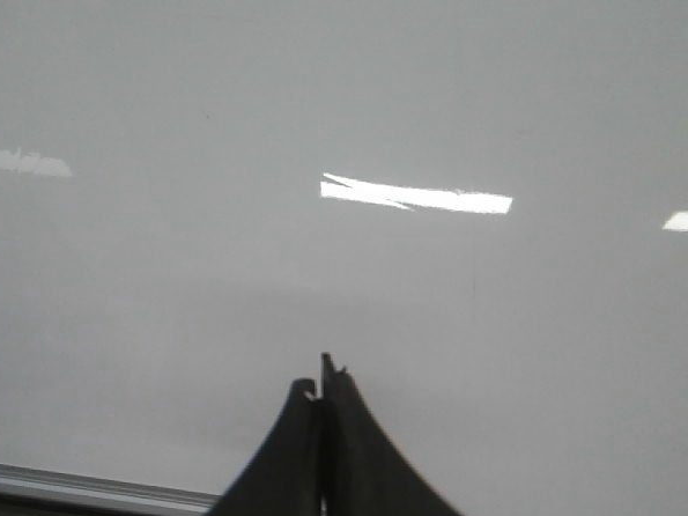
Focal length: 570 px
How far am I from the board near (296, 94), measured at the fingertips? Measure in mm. Estimated at 271 mm.
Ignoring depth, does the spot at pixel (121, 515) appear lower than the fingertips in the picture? Yes.
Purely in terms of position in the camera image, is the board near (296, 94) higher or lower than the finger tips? In the camera image, the board near (296, 94) appears higher than the finger tips.
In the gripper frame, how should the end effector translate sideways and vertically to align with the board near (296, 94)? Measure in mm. It's 16 mm left and 46 mm up in the gripper's frame.
